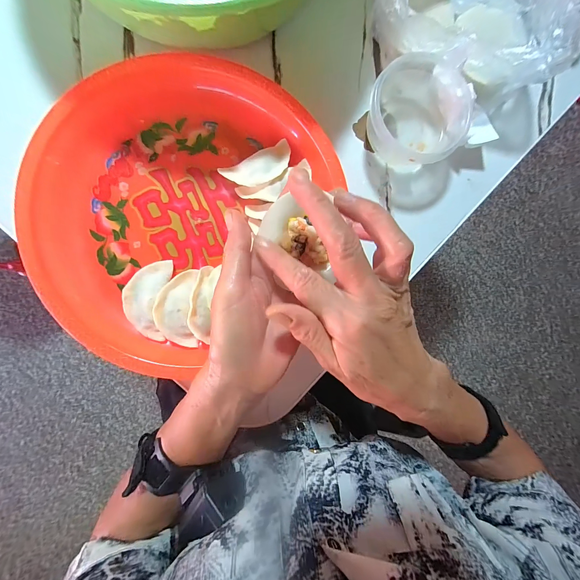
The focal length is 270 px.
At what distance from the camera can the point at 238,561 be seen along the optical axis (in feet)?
0.528

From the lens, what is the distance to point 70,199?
256 millimetres

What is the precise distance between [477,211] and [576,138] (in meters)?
0.438

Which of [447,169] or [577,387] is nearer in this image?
[447,169]

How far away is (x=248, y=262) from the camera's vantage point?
0.193 metres

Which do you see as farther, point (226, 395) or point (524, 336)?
point (524, 336)

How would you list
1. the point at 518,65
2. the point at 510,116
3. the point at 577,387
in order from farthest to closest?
the point at 577,387
the point at 510,116
the point at 518,65

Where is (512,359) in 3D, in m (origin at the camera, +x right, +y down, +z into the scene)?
(0.837, 0.262, 1.013)

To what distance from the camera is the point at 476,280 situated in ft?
3.320

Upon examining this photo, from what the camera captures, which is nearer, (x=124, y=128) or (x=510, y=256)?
(x=124, y=128)

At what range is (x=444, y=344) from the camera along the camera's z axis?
100.8 cm

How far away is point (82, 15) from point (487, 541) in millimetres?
584

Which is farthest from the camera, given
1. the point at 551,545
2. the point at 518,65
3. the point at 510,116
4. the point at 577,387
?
the point at 577,387

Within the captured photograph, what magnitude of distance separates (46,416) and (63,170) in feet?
3.298

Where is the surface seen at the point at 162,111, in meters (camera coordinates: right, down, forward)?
(-0.125, -0.176, 0.266)

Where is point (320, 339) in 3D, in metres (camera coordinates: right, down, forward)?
(0.020, 0.032, 0.172)

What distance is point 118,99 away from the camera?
25.1 cm

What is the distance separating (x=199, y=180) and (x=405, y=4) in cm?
24.4

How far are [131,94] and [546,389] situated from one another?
4.733ft

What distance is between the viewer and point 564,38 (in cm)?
26.7

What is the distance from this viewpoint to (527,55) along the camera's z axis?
257 mm

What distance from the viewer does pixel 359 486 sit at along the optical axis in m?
0.205

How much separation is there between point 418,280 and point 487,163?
733 millimetres
